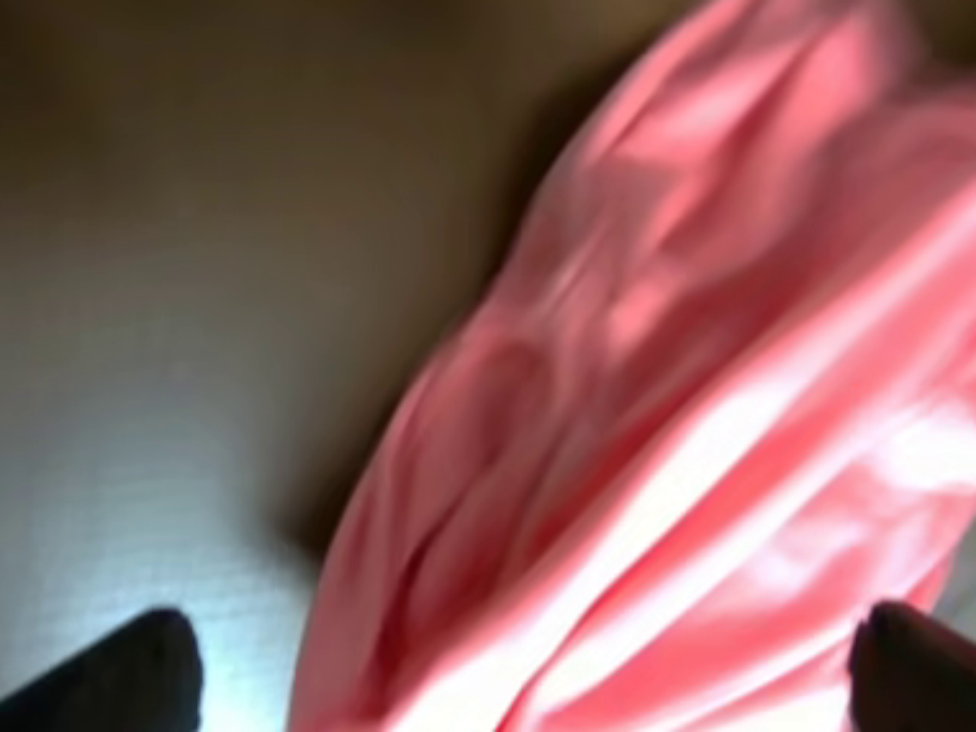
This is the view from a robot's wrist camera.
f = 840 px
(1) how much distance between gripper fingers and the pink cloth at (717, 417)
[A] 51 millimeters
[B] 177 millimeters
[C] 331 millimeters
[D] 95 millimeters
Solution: [D] 95 millimeters
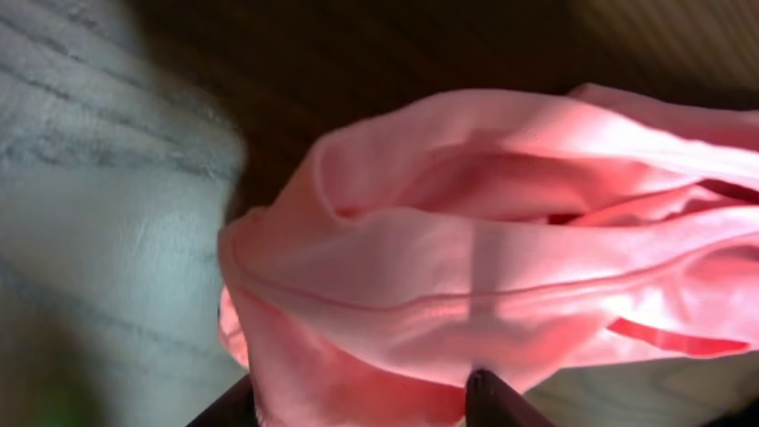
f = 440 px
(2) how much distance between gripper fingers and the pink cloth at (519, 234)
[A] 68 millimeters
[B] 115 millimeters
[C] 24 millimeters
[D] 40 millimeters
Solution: [A] 68 millimeters
